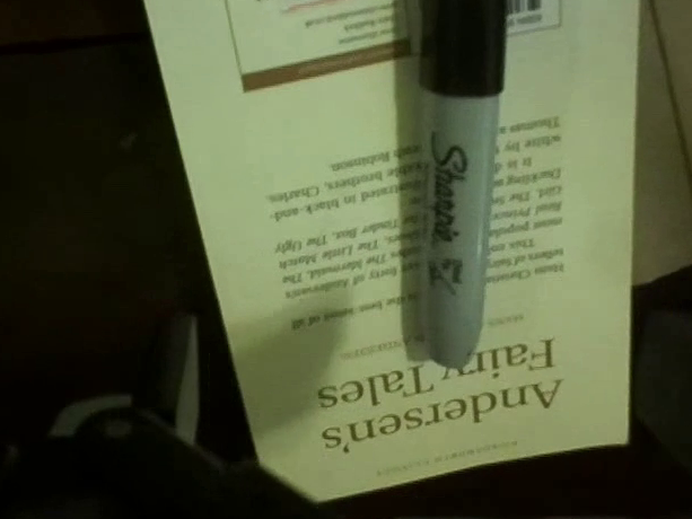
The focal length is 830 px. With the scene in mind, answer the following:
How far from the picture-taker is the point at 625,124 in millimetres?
240

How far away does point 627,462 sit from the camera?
0.335 metres

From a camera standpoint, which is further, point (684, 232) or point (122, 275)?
point (684, 232)

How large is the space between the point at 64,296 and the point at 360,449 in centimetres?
11.0

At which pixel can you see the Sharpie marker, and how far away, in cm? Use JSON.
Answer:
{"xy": [464, 123], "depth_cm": 21.2}

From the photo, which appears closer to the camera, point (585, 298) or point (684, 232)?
point (585, 298)

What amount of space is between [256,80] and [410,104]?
1.67 inches

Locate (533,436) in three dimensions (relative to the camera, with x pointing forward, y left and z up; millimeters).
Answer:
(292, -63, -60)

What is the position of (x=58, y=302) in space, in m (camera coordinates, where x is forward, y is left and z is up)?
(0.254, 0.091, -0.014)

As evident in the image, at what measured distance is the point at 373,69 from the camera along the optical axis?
0.717 ft

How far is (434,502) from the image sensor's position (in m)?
0.323

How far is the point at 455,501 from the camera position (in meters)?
0.325

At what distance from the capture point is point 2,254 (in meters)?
0.242

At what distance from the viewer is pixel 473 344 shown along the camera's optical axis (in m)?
0.249

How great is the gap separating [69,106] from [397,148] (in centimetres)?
9.3

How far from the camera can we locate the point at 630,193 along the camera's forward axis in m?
0.251

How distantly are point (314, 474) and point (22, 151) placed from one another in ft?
0.466

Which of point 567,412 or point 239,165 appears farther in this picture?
point 567,412
